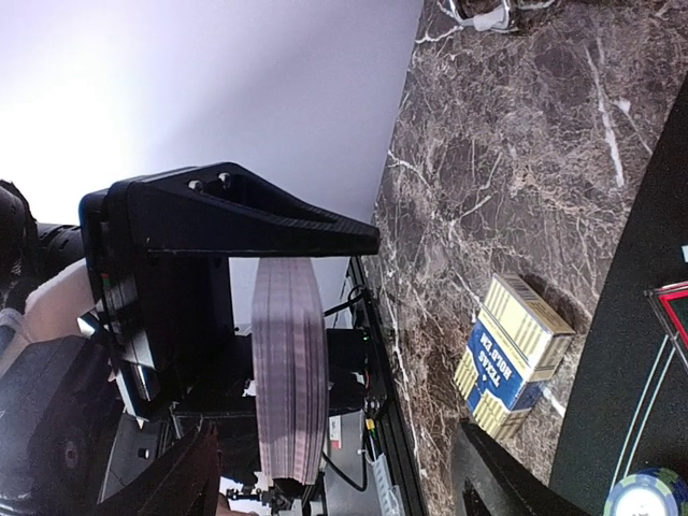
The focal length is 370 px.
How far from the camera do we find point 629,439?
116 mm

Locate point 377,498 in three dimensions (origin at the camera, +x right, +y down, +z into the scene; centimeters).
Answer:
(5.8, 31.7, 41.6)

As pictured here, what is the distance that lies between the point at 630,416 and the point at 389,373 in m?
0.334

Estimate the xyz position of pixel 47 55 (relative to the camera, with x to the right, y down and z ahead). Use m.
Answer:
(-0.429, -0.305, 0.377)

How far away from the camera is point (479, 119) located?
0.900 ft

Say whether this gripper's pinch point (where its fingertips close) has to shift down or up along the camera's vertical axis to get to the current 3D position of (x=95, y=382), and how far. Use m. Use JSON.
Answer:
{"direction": "up", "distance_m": 0.019}

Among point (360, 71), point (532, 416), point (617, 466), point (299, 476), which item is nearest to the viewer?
point (299, 476)

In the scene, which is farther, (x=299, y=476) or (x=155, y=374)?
(x=155, y=374)

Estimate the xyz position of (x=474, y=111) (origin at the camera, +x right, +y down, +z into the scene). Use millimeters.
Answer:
(120, -125, 281)

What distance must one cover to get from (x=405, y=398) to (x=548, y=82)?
1.107 feet

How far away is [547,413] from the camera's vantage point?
0.178 meters

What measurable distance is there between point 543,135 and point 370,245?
0.538 feet

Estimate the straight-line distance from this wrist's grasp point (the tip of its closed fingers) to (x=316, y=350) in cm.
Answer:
3.3

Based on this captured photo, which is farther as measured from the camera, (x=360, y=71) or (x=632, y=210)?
(x=360, y=71)

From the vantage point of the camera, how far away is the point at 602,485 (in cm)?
12.3

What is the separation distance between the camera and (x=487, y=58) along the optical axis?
257 millimetres

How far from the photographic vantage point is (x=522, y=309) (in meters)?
0.188

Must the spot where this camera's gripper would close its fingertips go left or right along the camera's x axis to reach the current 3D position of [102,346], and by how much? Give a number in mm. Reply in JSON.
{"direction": "left", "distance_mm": 67}

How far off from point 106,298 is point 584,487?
23.6 centimetres

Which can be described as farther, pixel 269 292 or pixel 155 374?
pixel 155 374

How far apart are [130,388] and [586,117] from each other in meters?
0.263

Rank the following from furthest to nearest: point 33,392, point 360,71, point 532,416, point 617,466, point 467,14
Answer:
point 360,71 > point 467,14 > point 532,416 > point 617,466 > point 33,392

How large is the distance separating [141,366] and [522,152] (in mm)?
251

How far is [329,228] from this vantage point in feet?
0.380

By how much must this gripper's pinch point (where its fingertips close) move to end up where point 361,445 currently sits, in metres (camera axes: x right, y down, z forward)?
(0.041, 0.222, 0.400)

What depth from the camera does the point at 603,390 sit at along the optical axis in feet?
0.455

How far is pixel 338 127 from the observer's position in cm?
52.1
